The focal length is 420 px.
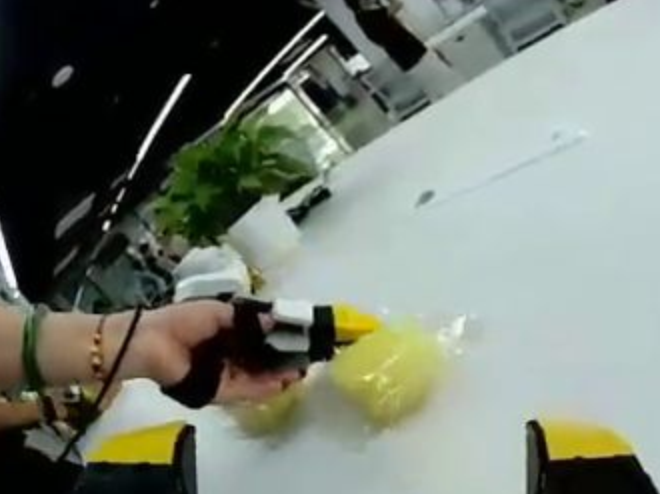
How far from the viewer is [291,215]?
109.3 cm

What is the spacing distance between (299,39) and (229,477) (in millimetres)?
5976

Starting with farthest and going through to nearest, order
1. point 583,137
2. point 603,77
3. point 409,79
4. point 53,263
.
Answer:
1. point 53,263
2. point 409,79
3. point 603,77
4. point 583,137

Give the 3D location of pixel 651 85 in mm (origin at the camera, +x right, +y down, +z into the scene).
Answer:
(365, -188, 354)

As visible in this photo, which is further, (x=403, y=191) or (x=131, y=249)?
(x=131, y=249)

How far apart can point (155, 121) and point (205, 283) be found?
5.75 meters

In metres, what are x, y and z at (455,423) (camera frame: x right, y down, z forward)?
(0.080, 0.116, 0.252)

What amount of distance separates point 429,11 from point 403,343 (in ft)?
18.61

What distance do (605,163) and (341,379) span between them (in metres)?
0.31

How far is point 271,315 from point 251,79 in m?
5.89

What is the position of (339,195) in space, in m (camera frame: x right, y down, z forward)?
(0.022, -0.129, 1.041)

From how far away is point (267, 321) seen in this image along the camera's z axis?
13.25 inches

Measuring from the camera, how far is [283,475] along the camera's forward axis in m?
0.34

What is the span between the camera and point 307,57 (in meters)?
5.44

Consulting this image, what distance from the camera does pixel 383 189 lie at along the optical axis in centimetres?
80.2

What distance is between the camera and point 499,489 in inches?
7.40

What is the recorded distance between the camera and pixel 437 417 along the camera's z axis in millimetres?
268

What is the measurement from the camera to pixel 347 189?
1031 mm

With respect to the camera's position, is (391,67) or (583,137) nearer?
(583,137)

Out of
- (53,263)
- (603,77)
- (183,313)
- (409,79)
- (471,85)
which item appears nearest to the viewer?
(183,313)

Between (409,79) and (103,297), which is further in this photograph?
(103,297)

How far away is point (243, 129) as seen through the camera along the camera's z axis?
0.89 meters

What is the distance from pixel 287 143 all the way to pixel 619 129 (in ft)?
2.31
